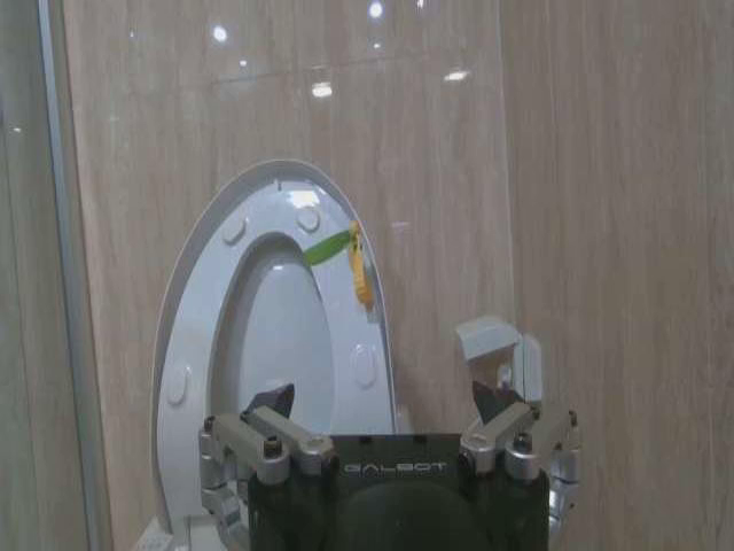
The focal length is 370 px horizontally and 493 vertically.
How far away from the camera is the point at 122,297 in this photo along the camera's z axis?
933 millimetres

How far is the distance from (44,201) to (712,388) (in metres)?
1.245

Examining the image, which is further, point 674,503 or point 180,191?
point 180,191

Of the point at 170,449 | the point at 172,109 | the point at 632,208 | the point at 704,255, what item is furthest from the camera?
the point at 172,109

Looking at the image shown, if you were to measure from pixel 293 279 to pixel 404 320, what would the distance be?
345 mm

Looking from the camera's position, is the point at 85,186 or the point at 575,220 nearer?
the point at 575,220

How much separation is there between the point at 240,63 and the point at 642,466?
97.7cm

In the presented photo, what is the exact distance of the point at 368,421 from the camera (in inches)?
20.72

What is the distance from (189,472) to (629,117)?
692 millimetres

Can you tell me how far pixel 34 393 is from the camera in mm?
850

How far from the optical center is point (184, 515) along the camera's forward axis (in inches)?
21.78

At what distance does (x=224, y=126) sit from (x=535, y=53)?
27.92 inches

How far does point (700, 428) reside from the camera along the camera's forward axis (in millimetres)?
349

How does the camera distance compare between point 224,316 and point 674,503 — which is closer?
point 674,503

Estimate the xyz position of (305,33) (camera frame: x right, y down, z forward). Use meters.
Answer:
(-0.155, -0.446, 0.891)

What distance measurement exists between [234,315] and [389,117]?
1.670 feet

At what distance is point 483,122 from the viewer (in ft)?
2.870

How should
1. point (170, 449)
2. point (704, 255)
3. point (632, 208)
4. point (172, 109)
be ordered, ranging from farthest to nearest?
point (172, 109) > point (170, 449) > point (632, 208) > point (704, 255)

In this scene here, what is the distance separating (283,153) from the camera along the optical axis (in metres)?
0.913

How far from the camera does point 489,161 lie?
87.8 cm

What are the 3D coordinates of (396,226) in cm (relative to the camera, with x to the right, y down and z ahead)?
(6.4, -9.8, 90.3)

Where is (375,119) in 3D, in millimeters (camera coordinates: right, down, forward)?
(14, -291, 895)

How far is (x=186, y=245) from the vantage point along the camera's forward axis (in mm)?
653
